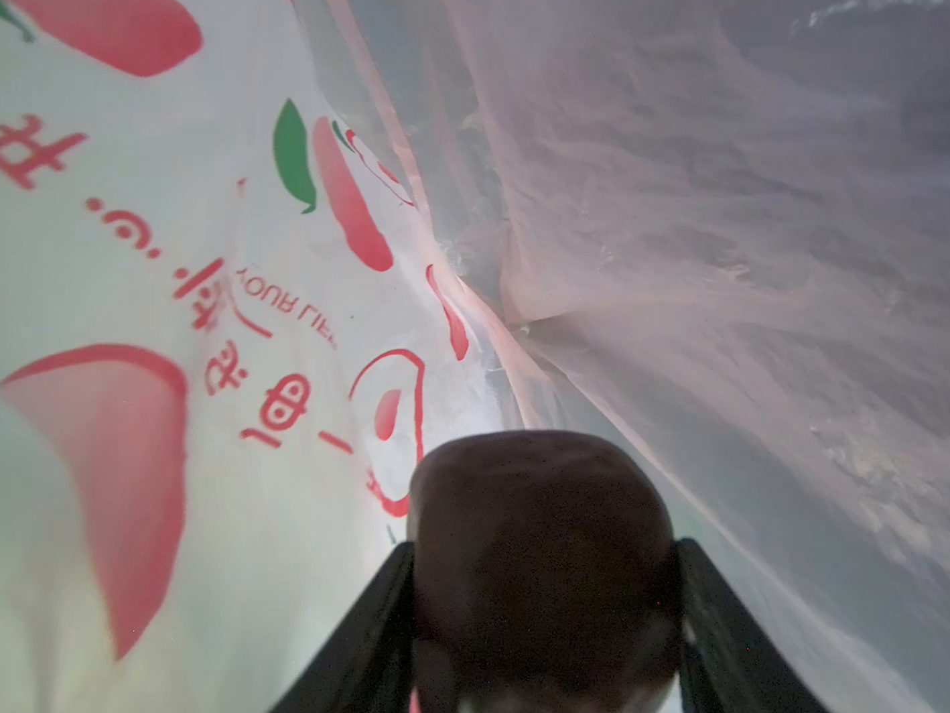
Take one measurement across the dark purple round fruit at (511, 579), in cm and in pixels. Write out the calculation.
Real size ~ 4.5 cm
Edge pixels: (414, 584), (676, 572)
Size in pixels = sqrt((676 - 414)**2 + (584 - 572)**2) = 262 px
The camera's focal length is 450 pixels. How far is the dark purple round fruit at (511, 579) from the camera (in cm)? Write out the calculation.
Depth = focal length * real size / size in pixels = 450 * 4.5 / 262 = 7.7 cm
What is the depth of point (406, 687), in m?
0.084
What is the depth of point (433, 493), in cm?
8.3
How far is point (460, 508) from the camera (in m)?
0.079
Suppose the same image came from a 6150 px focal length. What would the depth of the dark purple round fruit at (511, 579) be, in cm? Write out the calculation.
Depth = focal length * real size / size in pixels = 6150 * 4.5 / 262 = 105.6 cm
